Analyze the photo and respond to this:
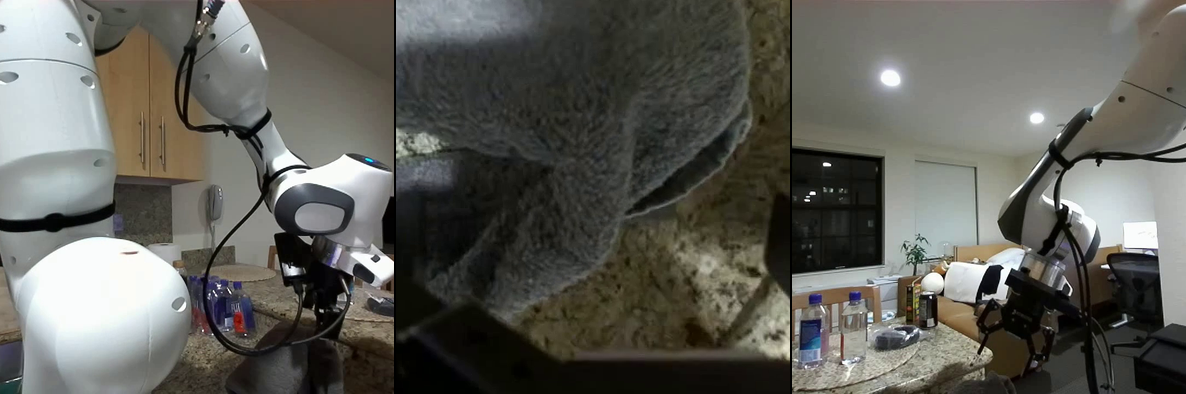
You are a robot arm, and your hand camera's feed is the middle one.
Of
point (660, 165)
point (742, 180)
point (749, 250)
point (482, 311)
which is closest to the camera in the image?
point (482, 311)

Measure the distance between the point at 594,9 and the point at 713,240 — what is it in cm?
31.0

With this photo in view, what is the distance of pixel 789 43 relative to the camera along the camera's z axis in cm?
50.5

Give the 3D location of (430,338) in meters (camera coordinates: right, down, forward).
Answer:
(-0.023, 0.020, 0.090)

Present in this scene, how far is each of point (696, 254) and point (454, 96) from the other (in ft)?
1.01

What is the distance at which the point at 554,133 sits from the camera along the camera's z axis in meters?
0.18

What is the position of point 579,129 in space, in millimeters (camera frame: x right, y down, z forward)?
(-4, -19, 182)

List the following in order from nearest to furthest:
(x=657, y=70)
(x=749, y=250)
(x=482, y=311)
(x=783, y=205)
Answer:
(x=482, y=311), (x=783, y=205), (x=657, y=70), (x=749, y=250)

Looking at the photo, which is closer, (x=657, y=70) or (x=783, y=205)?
(x=783, y=205)

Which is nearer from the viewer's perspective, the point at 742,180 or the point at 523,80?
the point at 523,80

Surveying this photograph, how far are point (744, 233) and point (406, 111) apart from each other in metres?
0.31

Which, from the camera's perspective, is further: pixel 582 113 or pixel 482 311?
pixel 582 113

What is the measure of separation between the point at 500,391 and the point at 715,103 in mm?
142

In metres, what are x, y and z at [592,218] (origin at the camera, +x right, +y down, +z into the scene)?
(-0.001, 0.006, 0.184)

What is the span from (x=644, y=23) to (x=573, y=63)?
0.077ft

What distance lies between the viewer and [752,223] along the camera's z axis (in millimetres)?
461

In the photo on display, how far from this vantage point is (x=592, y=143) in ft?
0.59

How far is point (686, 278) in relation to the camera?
463 mm

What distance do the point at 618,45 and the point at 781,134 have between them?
1.115ft

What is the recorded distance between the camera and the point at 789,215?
16.2 centimetres

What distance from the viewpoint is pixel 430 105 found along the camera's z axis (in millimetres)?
197

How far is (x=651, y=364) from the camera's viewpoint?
0.329 feet

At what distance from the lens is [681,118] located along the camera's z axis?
0.20 meters
